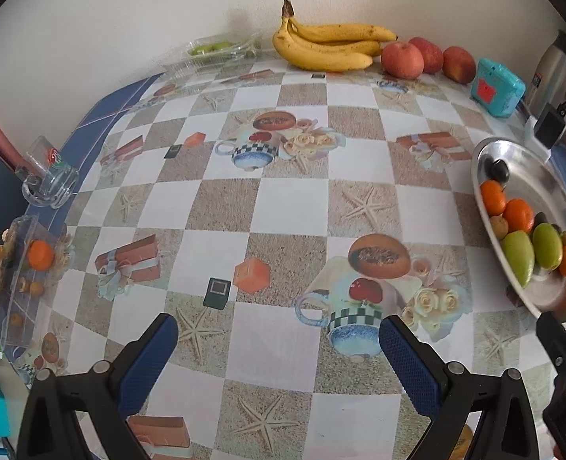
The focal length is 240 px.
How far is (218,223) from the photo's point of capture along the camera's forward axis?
0.22 meters

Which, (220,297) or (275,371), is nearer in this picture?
(275,371)

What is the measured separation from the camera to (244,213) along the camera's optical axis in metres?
0.22

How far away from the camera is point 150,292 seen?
19.4 cm

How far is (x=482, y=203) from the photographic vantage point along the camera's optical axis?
159mm

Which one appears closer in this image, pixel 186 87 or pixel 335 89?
pixel 335 89

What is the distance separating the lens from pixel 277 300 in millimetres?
178

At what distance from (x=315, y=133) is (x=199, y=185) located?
14.1 cm

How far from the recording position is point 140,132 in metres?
0.32

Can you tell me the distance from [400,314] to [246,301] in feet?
0.39

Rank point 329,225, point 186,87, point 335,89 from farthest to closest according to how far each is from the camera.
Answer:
point 186,87
point 335,89
point 329,225

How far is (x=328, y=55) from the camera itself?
30.8 cm

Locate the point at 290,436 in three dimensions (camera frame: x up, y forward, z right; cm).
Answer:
(-14.7, 12.7, 0.6)

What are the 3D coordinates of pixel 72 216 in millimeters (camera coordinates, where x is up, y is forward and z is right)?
(27, 264, -316)

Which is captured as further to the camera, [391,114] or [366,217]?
[391,114]

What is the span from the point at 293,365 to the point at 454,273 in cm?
15.3

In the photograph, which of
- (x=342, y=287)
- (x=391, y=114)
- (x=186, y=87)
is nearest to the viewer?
(x=342, y=287)

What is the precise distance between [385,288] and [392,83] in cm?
31.9

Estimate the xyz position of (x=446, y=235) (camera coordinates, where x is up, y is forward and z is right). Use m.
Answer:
(-0.003, 0.184, 0.149)

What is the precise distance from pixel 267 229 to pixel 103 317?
0.634 ft

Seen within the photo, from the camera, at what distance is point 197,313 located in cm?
18.0

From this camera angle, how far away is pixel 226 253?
0.20 metres

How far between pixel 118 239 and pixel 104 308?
8.0cm
